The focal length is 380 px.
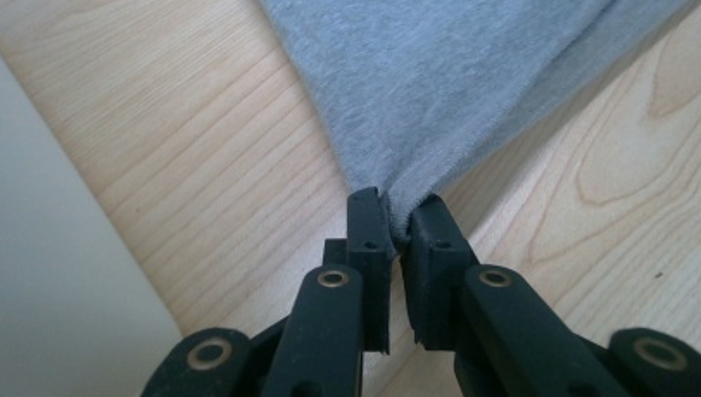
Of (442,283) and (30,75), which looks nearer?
(442,283)

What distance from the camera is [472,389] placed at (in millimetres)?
67

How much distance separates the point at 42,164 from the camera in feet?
0.491

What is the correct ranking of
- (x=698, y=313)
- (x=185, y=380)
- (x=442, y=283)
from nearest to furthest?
(x=185, y=380), (x=442, y=283), (x=698, y=313)

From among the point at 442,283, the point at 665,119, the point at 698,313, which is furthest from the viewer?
the point at 665,119

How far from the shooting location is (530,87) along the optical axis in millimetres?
116

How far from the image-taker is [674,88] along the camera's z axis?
0.132m

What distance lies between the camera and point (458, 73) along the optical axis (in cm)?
12.4

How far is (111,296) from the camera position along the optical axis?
0.126 meters

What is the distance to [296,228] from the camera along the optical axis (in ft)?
0.432

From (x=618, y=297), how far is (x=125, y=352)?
6.00 inches

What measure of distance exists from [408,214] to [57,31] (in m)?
0.205

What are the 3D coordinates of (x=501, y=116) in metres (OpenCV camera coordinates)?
(0.045, -0.024, 0.110)

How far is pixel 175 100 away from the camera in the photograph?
161 millimetres

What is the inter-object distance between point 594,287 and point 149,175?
0.161 m

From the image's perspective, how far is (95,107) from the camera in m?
0.165

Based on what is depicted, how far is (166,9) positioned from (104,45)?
0.034m

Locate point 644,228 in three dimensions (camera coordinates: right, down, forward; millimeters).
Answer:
(93, 10, 116)

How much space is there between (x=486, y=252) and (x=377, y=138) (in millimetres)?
51

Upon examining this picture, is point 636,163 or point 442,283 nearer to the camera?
point 442,283

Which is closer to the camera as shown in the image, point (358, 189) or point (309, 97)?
point (358, 189)

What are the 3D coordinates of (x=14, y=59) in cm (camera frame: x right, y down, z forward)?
(-16.4, -6.8, 18.3)

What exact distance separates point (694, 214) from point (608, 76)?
56 millimetres
